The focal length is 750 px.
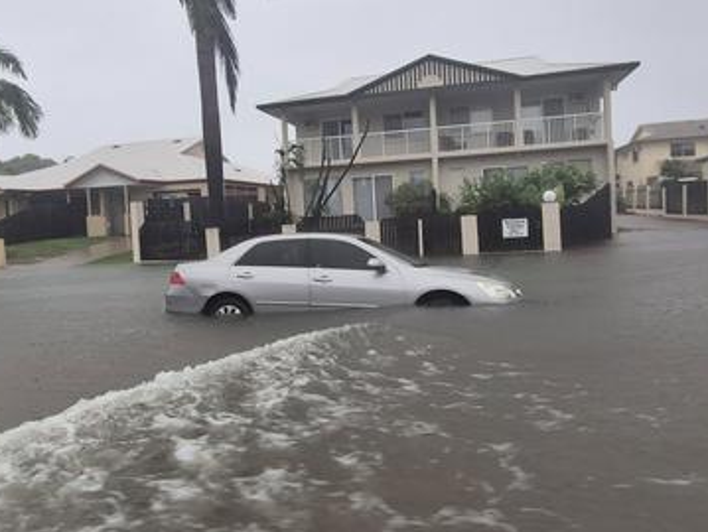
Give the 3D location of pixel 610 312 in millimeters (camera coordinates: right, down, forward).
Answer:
(3374, 599, 10074)

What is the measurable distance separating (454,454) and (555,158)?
26325mm

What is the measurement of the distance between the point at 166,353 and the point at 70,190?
114 ft

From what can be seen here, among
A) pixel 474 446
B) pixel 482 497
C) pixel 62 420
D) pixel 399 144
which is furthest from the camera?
pixel 399 144

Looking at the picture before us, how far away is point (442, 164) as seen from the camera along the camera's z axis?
30500mm

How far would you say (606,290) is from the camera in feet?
40.7

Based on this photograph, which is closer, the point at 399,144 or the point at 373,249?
the point at 373,249

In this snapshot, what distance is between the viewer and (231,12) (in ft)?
74.4

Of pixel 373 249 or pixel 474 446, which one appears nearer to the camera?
pixel 474 446

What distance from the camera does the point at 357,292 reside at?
9.78 metres

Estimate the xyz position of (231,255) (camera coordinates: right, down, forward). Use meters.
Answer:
(-1.72, -0.16, 10.45)

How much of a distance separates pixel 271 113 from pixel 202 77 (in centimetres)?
1049

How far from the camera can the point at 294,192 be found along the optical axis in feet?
103

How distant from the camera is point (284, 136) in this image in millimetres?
31319

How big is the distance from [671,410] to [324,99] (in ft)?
87.2

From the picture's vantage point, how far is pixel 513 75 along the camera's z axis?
29.0 m

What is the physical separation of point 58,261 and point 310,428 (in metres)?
23.4

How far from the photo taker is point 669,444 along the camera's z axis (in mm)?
4673

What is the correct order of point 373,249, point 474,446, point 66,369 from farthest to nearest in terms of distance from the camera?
point 373,249 > point 66,369 > point 474,446

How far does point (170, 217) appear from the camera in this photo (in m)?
24.4

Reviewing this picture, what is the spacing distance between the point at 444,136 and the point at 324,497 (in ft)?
90.4

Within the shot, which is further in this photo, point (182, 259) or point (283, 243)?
point (182, 259)

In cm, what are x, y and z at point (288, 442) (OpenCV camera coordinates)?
(-42, 113, 490)
